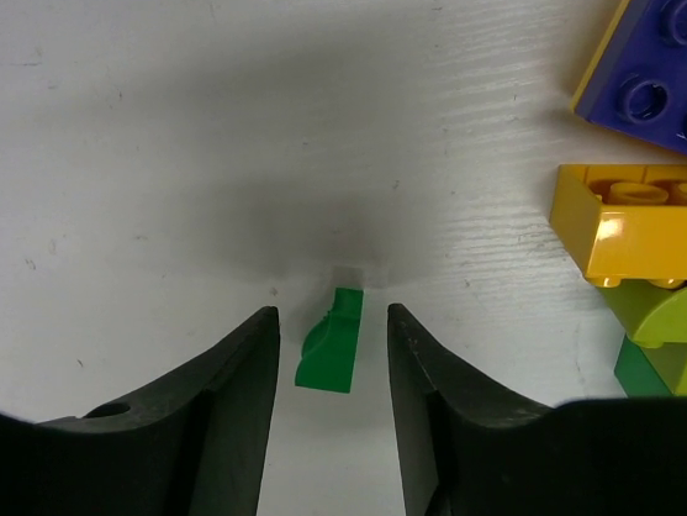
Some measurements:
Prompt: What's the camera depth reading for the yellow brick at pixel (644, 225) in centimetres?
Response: ~11.0 centimeters

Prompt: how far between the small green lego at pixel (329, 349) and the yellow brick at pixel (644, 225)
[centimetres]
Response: ~9.3 centimeters

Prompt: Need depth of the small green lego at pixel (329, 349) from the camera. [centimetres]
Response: ~15.4 centimeters

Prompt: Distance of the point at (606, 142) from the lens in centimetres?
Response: ~13.2 centimeters

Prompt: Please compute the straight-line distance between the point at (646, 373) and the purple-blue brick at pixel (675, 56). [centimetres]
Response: ~9.6 centimeters

